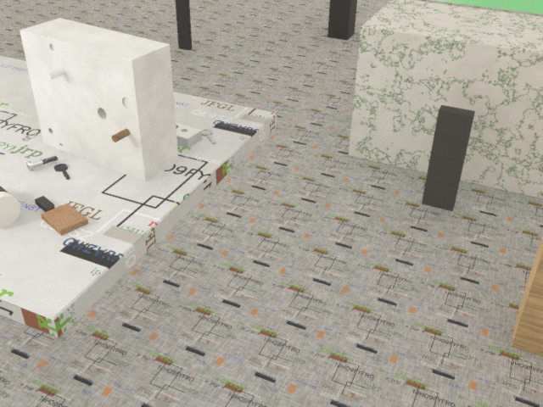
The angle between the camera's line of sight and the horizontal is 33 deg.
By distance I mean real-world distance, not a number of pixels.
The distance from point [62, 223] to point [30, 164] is 165 mm.
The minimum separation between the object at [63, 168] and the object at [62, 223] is 75 mm.
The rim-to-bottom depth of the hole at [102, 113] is 10 mm.
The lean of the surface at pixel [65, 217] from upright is 90 deg.
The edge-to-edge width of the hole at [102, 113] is 17 mm.
